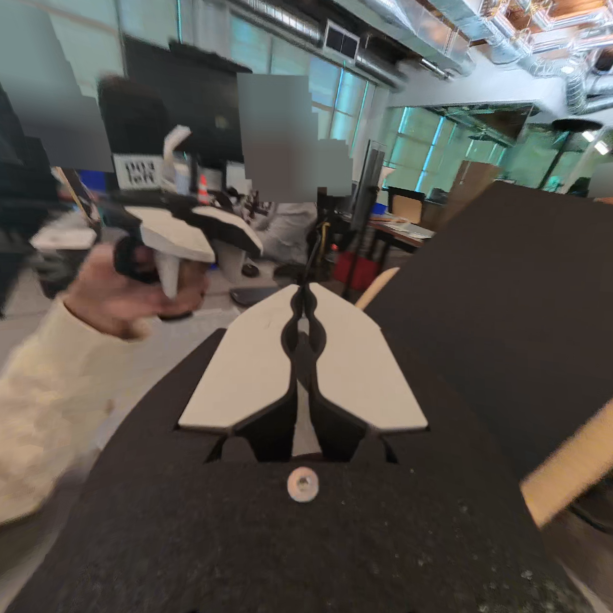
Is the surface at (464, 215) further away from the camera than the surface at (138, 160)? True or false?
true

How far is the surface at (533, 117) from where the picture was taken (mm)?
4312

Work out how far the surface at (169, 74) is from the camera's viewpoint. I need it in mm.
2790

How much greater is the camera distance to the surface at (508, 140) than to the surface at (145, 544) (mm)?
4934

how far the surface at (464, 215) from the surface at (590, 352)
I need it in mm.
265

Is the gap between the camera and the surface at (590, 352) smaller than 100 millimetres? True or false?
false

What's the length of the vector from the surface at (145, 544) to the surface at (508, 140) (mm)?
7093

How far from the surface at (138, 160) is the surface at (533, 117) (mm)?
6451

